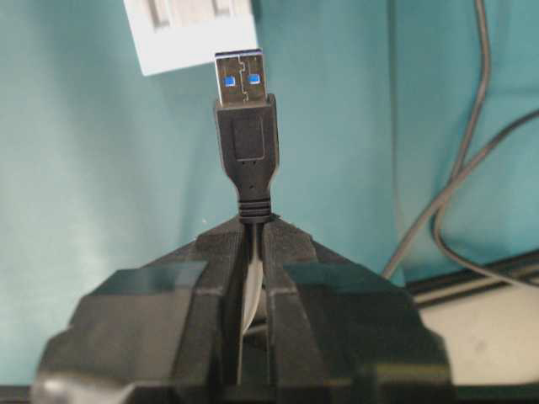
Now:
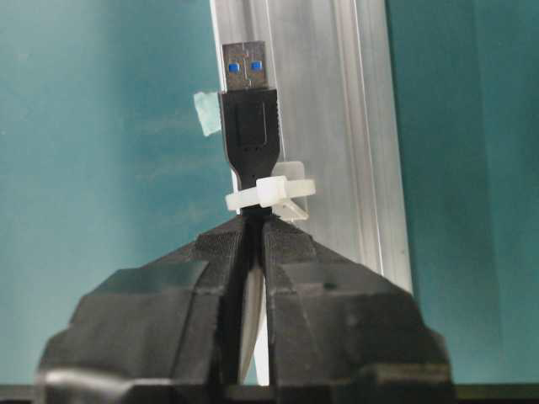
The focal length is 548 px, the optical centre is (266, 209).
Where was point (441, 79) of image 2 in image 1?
out of view
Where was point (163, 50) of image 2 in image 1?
out of view
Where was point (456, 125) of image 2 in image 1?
out of view
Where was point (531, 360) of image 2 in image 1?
[340, 18]
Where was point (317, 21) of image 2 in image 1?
out of view
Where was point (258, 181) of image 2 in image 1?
moved
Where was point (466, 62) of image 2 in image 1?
out of view
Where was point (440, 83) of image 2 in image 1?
out of view
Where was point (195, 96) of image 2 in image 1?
out of view
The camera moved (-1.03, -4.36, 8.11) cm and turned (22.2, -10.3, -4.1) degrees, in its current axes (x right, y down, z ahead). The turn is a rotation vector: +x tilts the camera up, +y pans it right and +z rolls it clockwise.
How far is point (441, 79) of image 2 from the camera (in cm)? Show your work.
In image 1: out of view, so can't triangulate
Depth by eye ≈ 21.6 cm
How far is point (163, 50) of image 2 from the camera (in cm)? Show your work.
In image 1: out of view, so can't triangulate
Depth by eye ≈ 21.0 cm
